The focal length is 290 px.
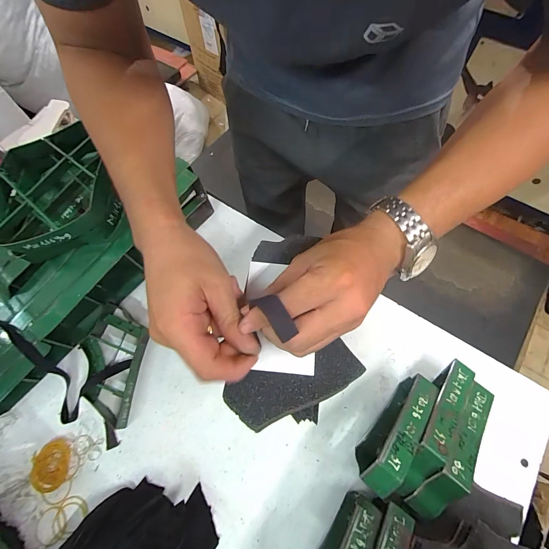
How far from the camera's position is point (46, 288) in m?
0.489

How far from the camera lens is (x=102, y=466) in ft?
1.418

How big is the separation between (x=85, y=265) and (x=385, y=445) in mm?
512

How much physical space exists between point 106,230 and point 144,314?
0.157 metres

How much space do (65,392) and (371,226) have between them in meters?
0.533

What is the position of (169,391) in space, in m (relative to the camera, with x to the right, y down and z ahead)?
(-0.170, 0.189, 0.471)

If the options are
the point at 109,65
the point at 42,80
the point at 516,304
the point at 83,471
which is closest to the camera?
the point at 109,65

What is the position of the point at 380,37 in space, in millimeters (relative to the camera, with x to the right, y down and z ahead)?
(88, -197, 242)

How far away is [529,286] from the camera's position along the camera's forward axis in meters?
1.192

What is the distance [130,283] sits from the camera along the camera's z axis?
0.593 meters

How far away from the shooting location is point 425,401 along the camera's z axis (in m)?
0.377

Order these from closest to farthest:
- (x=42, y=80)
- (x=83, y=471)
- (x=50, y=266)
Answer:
(x=83, y=471)
(x=50, y=266)
(x=42, y=80)

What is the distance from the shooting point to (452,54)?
0.385 m

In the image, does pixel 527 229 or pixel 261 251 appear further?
pixel 527 229

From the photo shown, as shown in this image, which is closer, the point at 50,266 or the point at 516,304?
the point at 50,266

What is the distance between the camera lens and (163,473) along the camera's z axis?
426 mm

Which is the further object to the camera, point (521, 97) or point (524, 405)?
point (524, 405)

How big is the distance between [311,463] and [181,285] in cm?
35.9

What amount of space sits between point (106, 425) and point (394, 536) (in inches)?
16.63

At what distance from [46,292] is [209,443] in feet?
1.175

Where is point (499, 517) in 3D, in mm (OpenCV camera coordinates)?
(296, 321, 384)

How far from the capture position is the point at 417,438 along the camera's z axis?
1.124ft

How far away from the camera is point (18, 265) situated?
1.602ft
